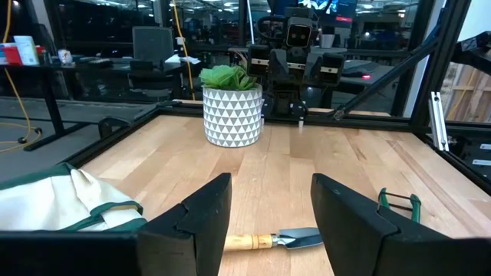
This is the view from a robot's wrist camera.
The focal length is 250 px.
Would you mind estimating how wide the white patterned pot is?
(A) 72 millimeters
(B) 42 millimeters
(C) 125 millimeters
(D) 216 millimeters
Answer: (C)
